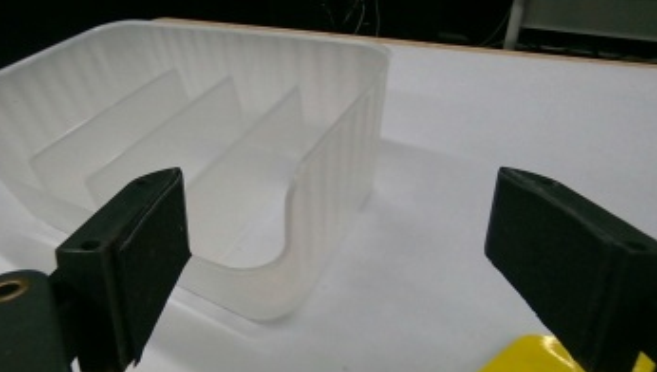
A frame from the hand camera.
**Depth check: is the surface at (466, 105) in front of the surface at (435, 6) from the camera's point of view? True or false?**
true

**Is the surface at (95, 276) more distant from the camera than 2 inches? True or false?**
true

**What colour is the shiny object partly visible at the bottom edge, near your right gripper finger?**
It is bright yellow.

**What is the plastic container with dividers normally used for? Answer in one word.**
Storage

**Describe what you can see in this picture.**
Between and beyond your two dark gripper fingers, a translucent plastic container with dividers sits on a white surface, with part of a shiny yellow object at the bottom right.

**How far from the camera would you say the tray at pixel (185, 139) is?**
9.9 inches

